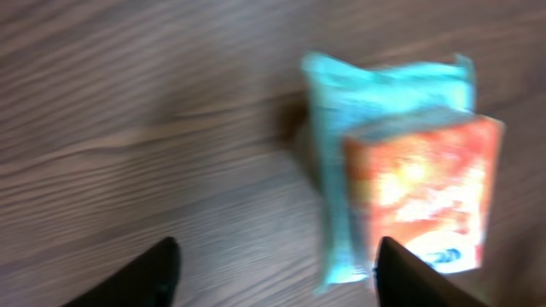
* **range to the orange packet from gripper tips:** 0.065 meters
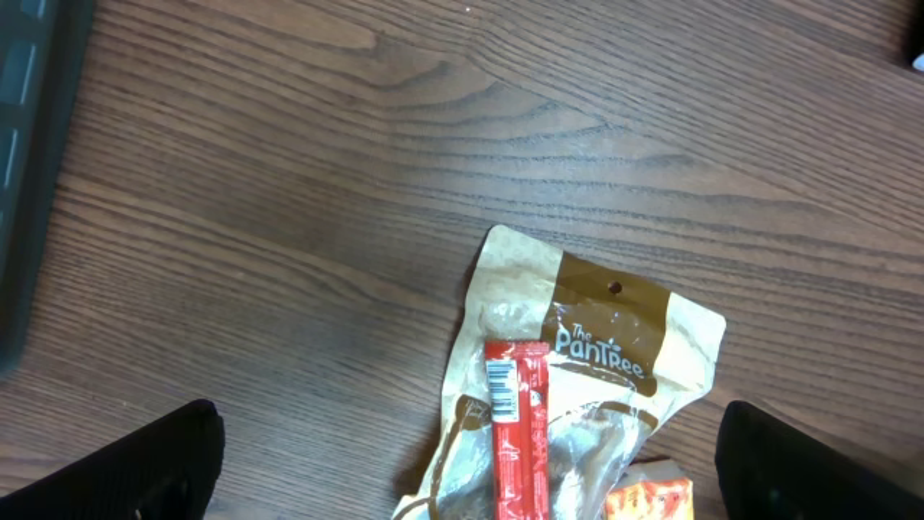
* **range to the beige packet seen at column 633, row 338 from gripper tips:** 0.188 meters
